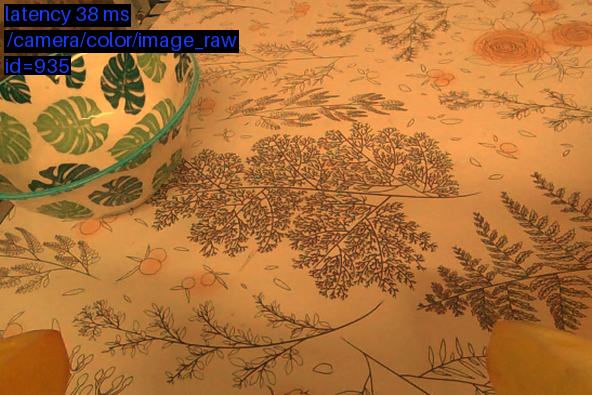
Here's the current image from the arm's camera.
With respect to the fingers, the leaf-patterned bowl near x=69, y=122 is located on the left.
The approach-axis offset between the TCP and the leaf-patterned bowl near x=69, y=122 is 17.0 centimetres.
